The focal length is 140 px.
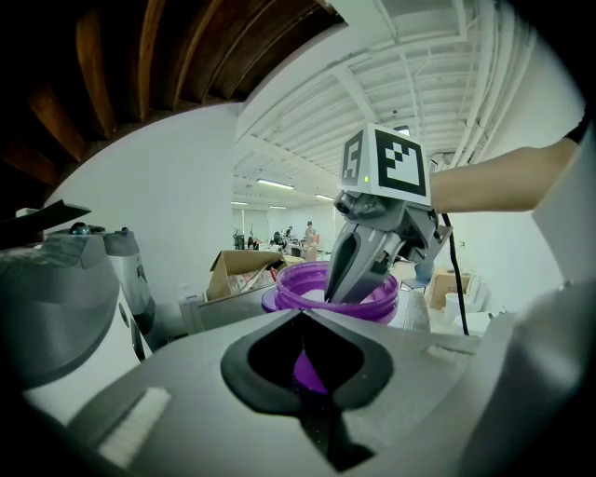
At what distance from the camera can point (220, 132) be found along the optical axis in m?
1.075

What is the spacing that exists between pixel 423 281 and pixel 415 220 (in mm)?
2882

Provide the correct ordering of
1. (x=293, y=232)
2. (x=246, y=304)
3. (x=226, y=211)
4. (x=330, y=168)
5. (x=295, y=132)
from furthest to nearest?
(x=293, y=232)
(x=330, y=168)
(x=295, y=132)
(x=226, y=211)
(x=246, y=304)

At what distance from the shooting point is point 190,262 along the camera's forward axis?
1.055 metres

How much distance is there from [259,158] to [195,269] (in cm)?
252.0

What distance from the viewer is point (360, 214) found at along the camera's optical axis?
136 mm

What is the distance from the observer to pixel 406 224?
0.352 feet

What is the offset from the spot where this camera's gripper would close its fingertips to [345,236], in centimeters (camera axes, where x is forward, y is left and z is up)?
(6.2, -5.1, 5.8)

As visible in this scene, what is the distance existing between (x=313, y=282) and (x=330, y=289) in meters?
0.107

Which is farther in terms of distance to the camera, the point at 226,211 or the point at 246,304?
the point at 226,211

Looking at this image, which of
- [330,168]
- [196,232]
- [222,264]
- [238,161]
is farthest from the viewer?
[330,168]

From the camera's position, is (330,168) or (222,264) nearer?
(222,264)

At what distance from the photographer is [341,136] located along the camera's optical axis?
1910mm

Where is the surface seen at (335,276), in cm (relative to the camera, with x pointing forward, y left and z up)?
(16.6, -4.5, -4.5)

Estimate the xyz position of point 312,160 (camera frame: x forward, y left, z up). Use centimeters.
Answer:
(285.0, -29.2, 174.2)

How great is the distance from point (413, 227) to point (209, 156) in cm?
153.1

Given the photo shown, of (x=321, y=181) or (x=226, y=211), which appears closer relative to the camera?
(x=226, y=211)

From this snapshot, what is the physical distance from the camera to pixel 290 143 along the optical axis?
7.238 ft

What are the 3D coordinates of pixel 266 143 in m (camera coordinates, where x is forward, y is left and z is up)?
(2.114, 0.556, 1.649)

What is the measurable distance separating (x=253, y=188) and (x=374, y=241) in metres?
4.521

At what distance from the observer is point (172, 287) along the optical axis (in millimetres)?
928

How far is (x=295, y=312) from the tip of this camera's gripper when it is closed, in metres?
0.015

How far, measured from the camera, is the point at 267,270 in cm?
106.8

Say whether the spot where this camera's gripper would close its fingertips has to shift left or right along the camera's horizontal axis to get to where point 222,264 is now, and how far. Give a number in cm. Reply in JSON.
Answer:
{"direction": "left", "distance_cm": 44.9}

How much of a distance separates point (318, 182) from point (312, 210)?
1055 millimetres

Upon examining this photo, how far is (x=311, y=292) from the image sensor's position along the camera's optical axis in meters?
0.256

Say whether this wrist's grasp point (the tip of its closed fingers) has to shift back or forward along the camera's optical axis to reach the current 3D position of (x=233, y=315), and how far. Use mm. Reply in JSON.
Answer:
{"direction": "forward", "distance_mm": 221}
